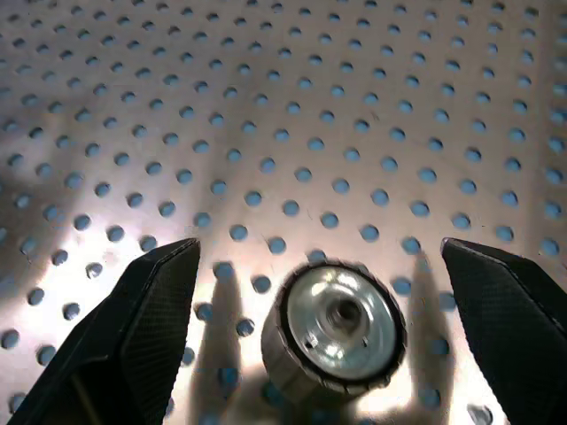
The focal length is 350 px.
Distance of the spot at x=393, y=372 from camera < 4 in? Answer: yes
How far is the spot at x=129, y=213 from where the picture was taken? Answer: 5.5 in
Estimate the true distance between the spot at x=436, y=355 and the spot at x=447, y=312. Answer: 0.6 in
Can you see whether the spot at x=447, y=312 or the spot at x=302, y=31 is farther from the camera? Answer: the spot at x=302, y=31
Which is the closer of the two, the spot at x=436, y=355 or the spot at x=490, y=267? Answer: the spot at x=490, y=267
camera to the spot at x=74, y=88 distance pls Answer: 6.8 in
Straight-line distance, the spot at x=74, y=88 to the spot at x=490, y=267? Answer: 7.5 in
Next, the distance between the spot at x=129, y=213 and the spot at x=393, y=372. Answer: 4.4 in
